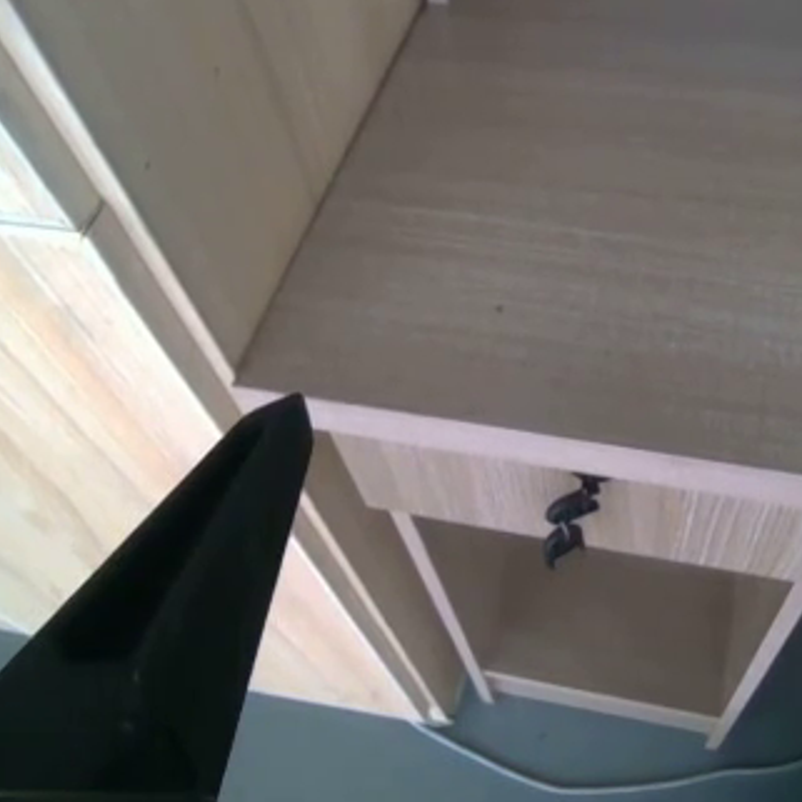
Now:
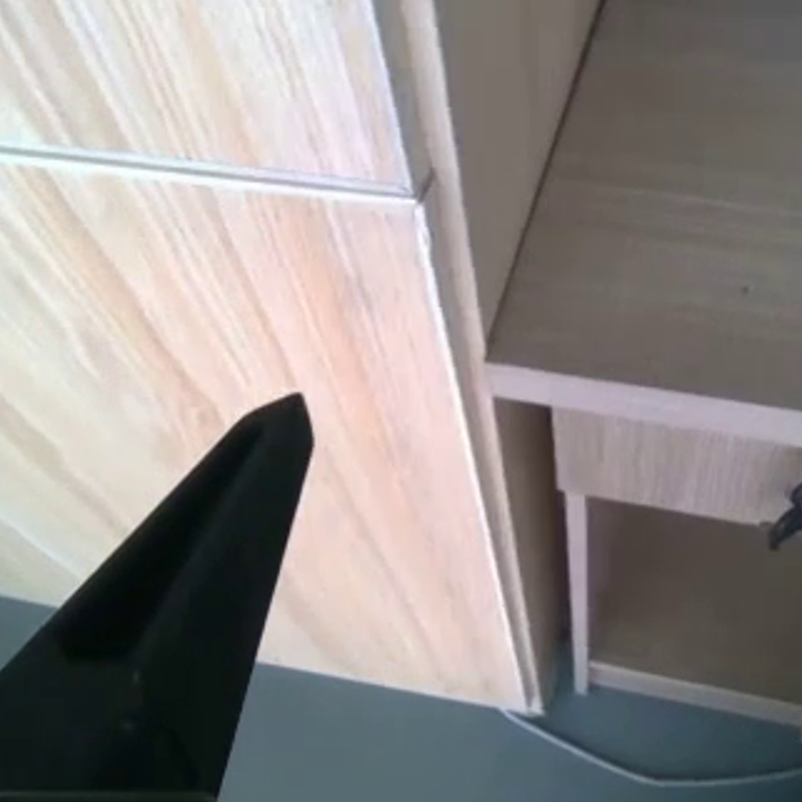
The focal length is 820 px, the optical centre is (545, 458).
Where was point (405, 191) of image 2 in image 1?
[66, 224]
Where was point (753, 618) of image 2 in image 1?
[652, 627]
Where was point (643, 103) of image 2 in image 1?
[438, 121]
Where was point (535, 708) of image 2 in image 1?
[438, 717]
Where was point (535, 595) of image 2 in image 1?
[400, 608]
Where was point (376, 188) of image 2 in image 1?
[39, 222]
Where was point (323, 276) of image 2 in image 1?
[34, 305]
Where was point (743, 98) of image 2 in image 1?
[539, 114]
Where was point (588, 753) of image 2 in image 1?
[493, 763]
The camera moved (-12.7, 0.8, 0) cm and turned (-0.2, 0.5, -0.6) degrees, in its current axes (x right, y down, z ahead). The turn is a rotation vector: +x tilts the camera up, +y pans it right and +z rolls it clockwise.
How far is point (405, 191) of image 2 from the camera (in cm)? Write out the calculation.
Same point in image 1: (66, 224)
Lens distortion: small
With the camera's turn undone = (66, 224) rotated by (0.2, -0.5, 0.6) degrees = (58, 215)
Shift in x = 58 - 405 = -347 px
Pixels from centre = 58 - 545 = -487 px
Depth = (focal length * move right - pixels from centre * move ahead) / shift = (820 * (-12.7) - (-487) * 0) / (-347) = (-10414 - 0) / (-347) = -10414 / (-347) = 30.0 cm
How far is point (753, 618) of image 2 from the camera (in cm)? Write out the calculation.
Same point in image 1: (652, 627)
Lens distortion: small
With the camera's turn undone = (652, 627) rotated by (0.2, -0.5, 0.6) degrees = (643, 625)
Shift in x = 643 - 753 = -110 px
Pixels from centre = 643 - 545 = 98 px
Depth = (focal length * move right - pixels from centre * move ahead) / shift = (820 * (-12.7) - 98 * 0) / (-110) = (-10414 - 0) / (-110) = -10414 / (-110) = 94.7 cm
